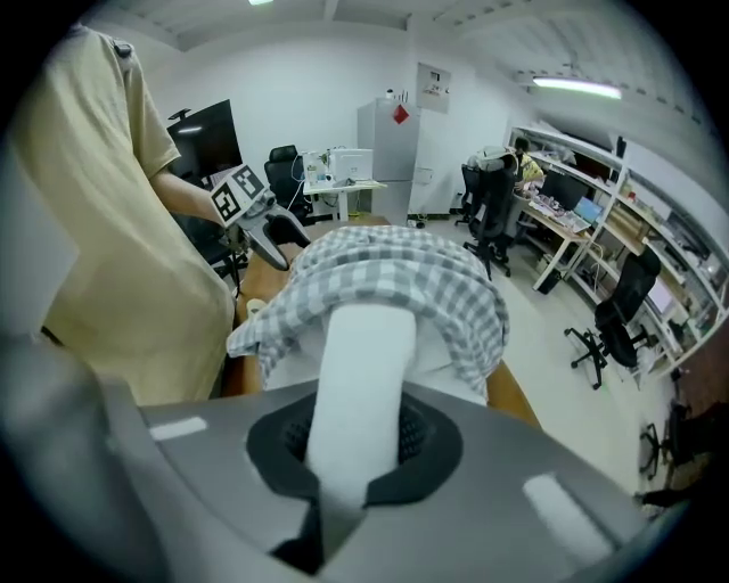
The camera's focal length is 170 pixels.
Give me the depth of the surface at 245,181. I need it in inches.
about 8.2 in
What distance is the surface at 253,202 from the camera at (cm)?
about 22.1 cm
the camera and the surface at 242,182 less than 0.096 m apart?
no
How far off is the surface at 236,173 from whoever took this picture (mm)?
about 193 mm
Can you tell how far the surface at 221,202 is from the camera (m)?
about 0.199 m
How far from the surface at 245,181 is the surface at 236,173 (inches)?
about 0.8 in
